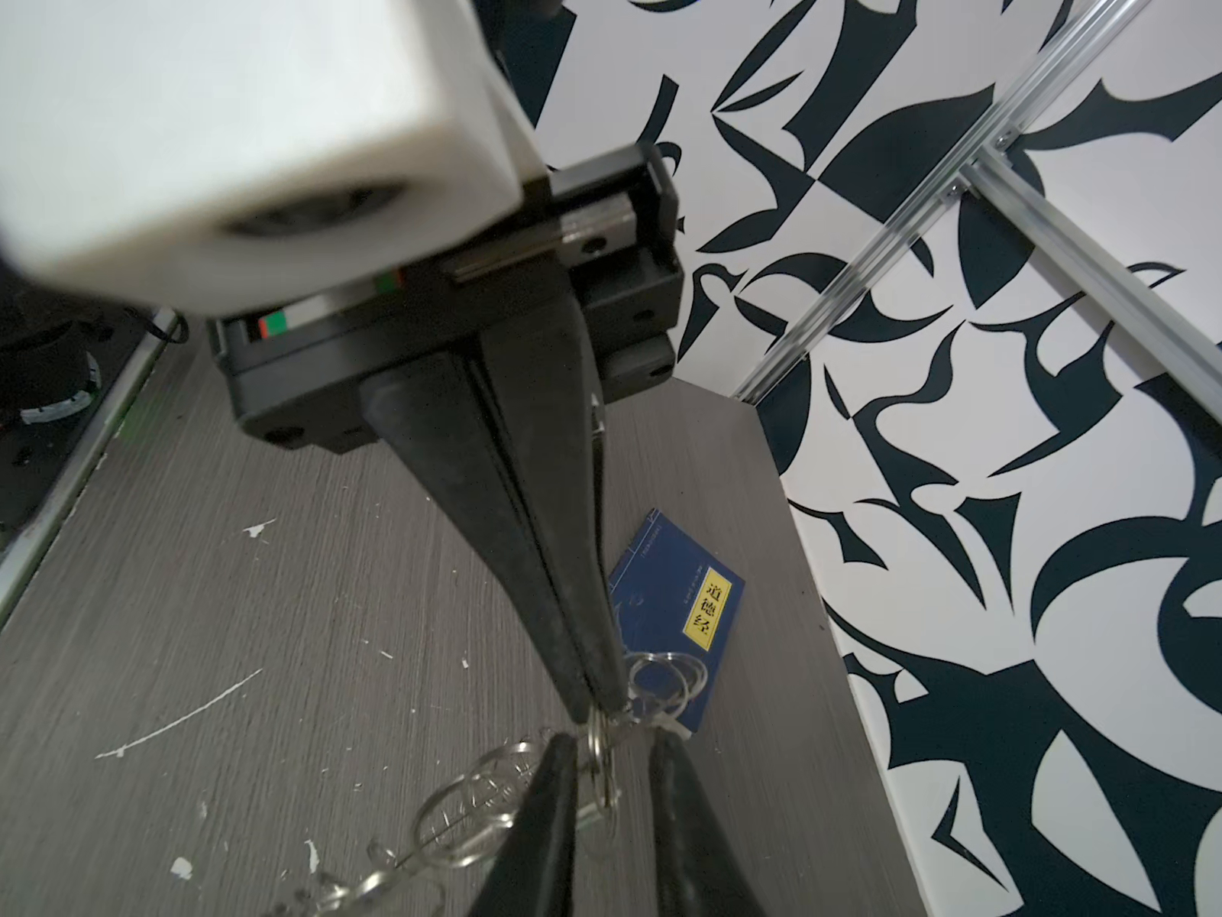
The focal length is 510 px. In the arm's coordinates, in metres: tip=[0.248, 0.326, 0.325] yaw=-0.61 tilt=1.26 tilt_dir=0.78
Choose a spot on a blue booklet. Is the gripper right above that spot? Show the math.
Blue booklet: pixel (675, 594)
Where the gripper would land: (348, 904)
Gap right in the picture ≈ 0.232 m
Gap up in the picture ≈ 0.235 m
Picture right, in the arm's axes = (cos(yaw), sin(yaw)) = (cos(-0.61), sin(-0.61)) = (0.820, -0.573)
Picture up, in the arm's axes = (-sin(yaw), cos(yaw)) = (0.573, 0.820)
Move = gap right × picture right + gap up × picture up = 0.232 × (0.820, -0.573) + 0.235 × (0.573, 0.820) = (0.325, 0.060) m
Target = tip + move = (0.248, 0.326) + (0.325, 0.060) = (0.573, 0.386) m
Distance to move = √(0.325² + 0.060²) = 0.330 m
Lined up (within 0.02 m)? 0.330 ≥ 0.02, so no
